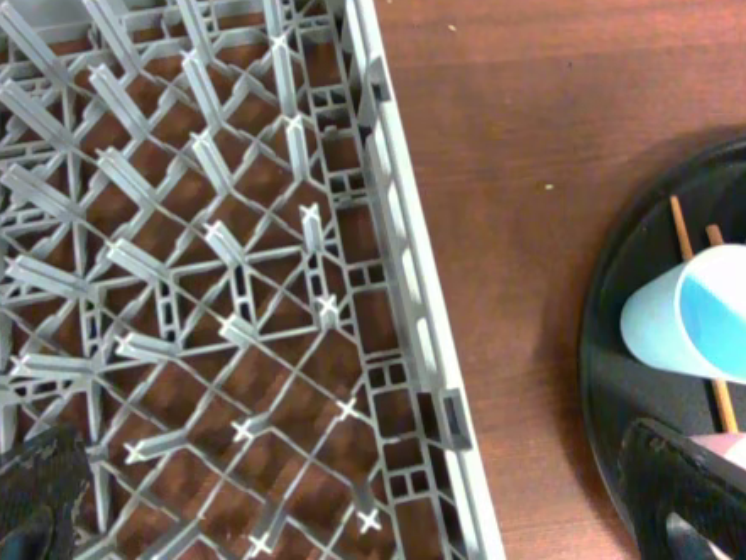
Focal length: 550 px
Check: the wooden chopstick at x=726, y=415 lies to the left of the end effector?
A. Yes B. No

B

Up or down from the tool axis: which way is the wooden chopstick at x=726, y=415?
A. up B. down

B

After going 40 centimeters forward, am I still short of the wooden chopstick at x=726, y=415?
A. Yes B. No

B

